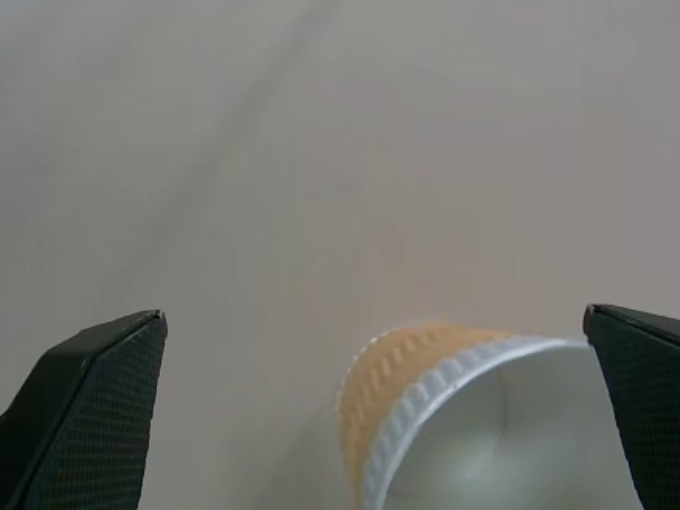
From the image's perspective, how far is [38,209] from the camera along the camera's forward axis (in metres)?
0.176

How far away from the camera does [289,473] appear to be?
0.621ft

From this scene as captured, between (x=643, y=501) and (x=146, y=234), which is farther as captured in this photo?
(x=146, y=234)

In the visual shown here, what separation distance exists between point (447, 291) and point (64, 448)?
0.155m

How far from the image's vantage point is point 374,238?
0.197 metres

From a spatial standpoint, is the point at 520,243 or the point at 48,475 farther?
the point at 520,243

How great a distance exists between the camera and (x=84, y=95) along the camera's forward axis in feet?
0.578

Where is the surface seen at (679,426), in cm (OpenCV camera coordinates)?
(4.2, 2.1, 7.8)

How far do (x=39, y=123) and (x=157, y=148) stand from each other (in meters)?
0.035

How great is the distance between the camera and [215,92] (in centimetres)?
18.4

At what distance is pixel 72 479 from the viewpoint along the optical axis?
0.210 ft

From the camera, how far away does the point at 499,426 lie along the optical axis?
20.0cm

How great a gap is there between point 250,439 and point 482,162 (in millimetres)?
116

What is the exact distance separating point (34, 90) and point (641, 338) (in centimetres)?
16.8

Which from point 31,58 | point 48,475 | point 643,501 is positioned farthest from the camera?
point 31,58

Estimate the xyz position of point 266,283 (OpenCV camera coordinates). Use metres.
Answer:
(-0.023, 0.009, 0.190)

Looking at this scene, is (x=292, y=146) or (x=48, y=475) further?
(x=292, y=146)

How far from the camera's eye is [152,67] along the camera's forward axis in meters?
0.180

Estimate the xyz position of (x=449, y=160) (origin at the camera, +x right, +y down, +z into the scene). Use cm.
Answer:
(3.6, -3.1, 20.1)

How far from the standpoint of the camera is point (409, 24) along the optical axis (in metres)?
0.194

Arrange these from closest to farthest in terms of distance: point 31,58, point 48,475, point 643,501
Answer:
1. point 48,475
2. point 643,501
3. point 31,58

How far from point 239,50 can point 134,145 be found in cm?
4.3

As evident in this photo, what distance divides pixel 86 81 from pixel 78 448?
140mm
